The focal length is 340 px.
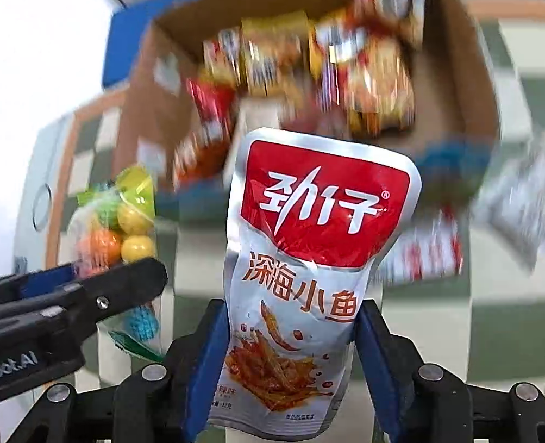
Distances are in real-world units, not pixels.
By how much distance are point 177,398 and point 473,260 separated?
27.9 centimetres

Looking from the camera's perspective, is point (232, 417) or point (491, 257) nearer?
point (232, 417)

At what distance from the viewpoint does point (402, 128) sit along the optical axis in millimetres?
306

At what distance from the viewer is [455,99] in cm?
28.8

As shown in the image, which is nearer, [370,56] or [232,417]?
[232,417]

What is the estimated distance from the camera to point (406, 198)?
9.6 cm

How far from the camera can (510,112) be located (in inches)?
10.44

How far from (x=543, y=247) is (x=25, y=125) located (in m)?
1.126

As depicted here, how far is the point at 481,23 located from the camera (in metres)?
0.292

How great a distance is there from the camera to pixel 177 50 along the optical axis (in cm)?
42.7

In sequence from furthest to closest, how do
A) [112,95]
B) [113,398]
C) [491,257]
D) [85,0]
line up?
1. [85,0]
2. [112,95]
3. [491,257]
4. [113,398]

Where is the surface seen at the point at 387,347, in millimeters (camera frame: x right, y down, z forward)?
(31, 35, 83)

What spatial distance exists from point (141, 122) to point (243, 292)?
338 millimetres

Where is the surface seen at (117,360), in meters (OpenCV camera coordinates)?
(-0.215, 0.188, 0.390)

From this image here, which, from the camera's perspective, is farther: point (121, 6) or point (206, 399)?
point (121, 6)

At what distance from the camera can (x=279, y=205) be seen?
10.6 cm

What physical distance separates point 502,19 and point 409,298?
360 mm

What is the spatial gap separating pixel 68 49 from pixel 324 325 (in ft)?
3.784

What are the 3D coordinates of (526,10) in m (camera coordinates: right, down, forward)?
(0.319, -0.274, 0.265)

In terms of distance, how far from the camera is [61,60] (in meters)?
0.806

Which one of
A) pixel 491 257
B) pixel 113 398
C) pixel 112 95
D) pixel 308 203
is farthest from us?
pixel 112 95

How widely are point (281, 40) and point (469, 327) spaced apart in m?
0.372

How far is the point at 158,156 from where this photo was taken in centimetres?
39.7
